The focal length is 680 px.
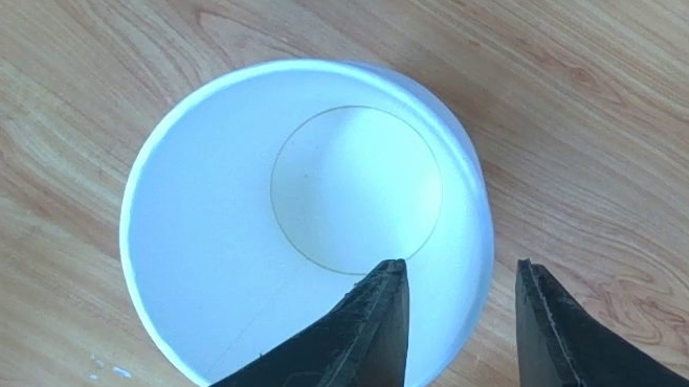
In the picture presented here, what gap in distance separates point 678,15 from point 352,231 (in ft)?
0.560

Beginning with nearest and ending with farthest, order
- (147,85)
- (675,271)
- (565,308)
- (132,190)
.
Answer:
(565,308) < (132,190) < (675,271) < (147,85)

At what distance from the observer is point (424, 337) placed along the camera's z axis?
0.170m

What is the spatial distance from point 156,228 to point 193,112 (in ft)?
0.101

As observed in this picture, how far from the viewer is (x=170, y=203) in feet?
0.579

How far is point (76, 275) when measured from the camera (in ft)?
1.101

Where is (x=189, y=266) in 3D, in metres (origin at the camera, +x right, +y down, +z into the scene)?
(-0.039, 0.019, 0.183)

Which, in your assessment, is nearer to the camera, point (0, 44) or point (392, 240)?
point (392, 240)

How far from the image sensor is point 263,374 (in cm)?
8.7

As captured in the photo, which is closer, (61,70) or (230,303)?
(230,303)

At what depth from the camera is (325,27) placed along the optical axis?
299 millimetres

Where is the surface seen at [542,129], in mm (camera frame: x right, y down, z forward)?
(88, -29, 289)

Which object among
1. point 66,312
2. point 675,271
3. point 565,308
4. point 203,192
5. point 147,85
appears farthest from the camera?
point 66,312

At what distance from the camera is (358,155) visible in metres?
0.233

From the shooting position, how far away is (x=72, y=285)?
1.104 feet

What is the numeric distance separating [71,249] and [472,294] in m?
0.233

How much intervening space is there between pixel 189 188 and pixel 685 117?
21.3cm

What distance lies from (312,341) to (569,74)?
22.4 cm

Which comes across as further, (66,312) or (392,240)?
(66,312)

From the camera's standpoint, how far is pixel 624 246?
0.290 metres

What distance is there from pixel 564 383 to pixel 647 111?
0.774 feet

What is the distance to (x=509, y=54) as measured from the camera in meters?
0.287

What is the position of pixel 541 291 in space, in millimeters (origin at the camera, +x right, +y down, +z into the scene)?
(35, 17, 116)
